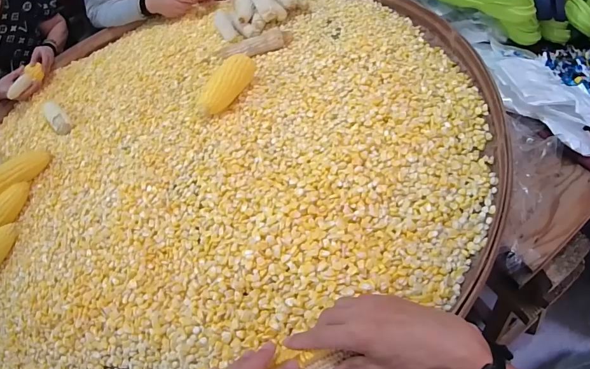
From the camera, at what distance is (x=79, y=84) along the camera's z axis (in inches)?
34.58

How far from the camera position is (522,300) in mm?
530

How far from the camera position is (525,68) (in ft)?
2.015

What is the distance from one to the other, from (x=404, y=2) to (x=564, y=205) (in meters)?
0.545

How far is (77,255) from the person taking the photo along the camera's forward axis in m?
0.559

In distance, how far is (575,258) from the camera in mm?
463

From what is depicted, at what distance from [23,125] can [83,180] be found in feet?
1.204

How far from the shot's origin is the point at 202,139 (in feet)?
2.175

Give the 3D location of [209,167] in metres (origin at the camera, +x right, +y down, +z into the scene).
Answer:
(-0.139, -0.026, 0.623)

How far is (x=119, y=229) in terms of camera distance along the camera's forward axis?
0.572 m

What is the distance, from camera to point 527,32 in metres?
0.707

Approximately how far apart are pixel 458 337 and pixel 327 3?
82.6 cm

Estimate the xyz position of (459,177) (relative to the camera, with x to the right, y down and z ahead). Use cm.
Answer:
(22.8, -0.5, 51.2)

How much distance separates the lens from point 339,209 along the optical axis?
0.528 meters

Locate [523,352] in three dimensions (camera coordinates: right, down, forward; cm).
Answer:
(60.1, 48.4, 86.1)
